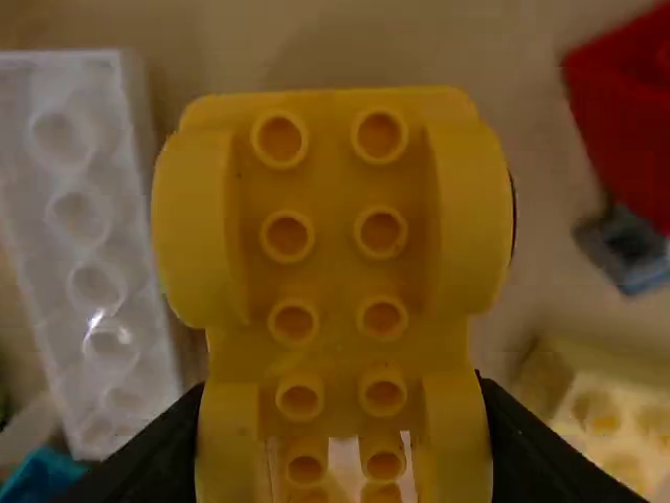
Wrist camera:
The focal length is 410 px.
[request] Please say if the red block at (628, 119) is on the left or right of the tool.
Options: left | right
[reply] right
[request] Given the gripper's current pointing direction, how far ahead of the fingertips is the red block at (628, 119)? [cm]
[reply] 1.2 centimeters
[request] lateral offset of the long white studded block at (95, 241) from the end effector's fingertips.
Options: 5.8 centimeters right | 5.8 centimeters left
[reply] 5.8 centimeters left
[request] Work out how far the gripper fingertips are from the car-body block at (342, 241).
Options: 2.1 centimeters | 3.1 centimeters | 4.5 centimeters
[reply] 4.5 centimeters
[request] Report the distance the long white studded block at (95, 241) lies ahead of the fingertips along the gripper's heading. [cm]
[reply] 1.6 centimeters
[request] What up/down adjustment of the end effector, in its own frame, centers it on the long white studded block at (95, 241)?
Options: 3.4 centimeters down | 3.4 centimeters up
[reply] 3.4 centimeters up
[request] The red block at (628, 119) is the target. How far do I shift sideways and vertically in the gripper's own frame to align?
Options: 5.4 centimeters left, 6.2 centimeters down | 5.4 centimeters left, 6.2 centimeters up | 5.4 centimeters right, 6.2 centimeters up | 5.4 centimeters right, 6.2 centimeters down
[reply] 5.4 centimeters right, 6.2 centimeters up
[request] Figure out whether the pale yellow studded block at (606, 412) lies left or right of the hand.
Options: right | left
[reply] right
